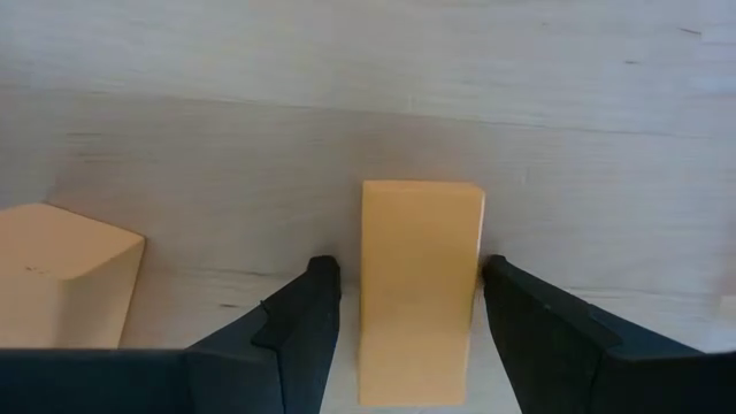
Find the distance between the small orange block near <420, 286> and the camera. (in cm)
9.3
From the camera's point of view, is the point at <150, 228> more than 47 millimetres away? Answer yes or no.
Yes.
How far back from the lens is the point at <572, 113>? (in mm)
100
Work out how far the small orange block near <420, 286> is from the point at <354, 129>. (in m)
0.044
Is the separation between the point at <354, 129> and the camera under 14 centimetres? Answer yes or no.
Yes.
